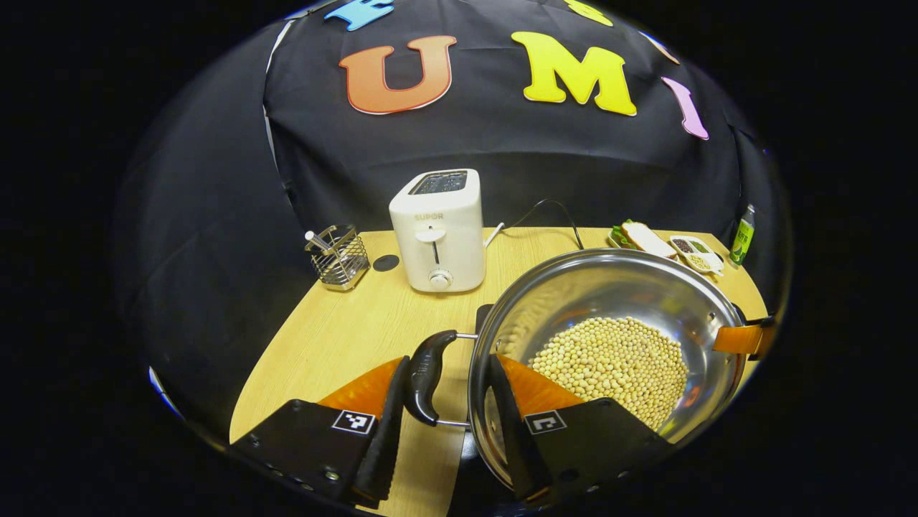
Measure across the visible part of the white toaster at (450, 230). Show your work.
True size ≈ 10.9 cm
Edge pixels: (395, 235), (482, 228)
Size in pixels = √((482 - 395)² + (235 - 228)²) = 87 px
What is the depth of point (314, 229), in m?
0.603
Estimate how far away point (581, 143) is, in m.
0.436
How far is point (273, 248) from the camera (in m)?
0.498
